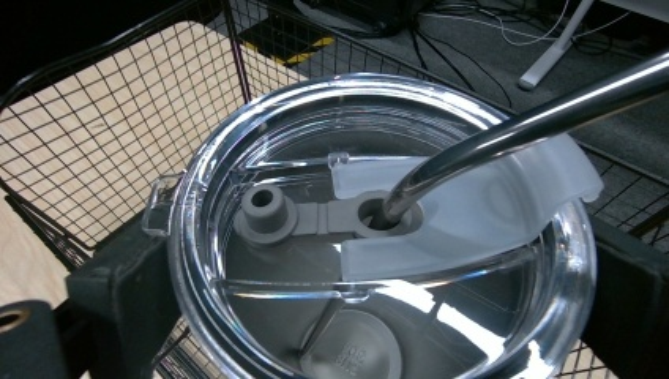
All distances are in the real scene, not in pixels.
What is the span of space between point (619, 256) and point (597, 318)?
0.58 inches

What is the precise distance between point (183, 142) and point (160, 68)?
0.476ft

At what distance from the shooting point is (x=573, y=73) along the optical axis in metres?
1.482

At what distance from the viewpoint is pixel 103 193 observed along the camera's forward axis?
0.340 meters

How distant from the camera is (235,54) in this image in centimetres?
31.9

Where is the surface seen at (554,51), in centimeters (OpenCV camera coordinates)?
(97.6, -61.0, 150.5)

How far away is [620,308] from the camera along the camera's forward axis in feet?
0.211

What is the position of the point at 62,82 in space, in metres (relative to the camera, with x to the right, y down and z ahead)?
(-0.344, -0.135, 0.431)

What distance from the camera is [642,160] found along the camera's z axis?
122.0cm

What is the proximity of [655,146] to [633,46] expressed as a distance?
2.080 feet

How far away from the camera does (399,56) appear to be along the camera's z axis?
4.916ft

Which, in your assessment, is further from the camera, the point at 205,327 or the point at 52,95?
the point at 52,95

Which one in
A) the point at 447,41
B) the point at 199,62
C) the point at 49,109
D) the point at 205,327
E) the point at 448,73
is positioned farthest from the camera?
the point at 447,41

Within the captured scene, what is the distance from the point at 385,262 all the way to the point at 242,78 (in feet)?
1.008

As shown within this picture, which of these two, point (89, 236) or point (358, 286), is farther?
point (89, 236)

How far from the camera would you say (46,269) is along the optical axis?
0.293 metres

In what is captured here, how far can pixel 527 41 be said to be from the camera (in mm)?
1597

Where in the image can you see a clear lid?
(316, 277)

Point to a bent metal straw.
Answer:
(538, 119)
